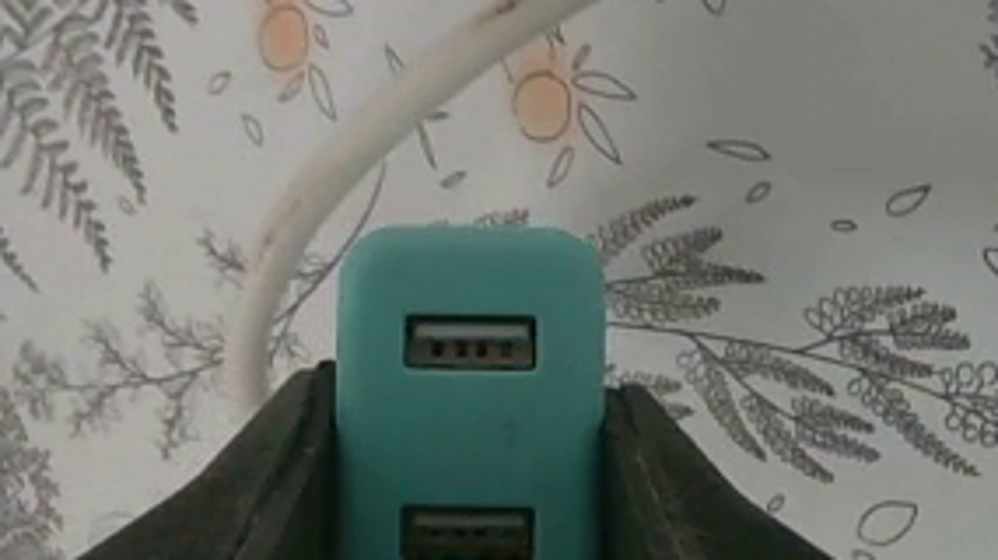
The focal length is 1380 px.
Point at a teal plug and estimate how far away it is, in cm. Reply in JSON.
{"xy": [470, 327], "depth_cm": 13.0}
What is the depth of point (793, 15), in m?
0.17
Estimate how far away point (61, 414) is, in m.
0.30
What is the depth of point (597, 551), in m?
0.13
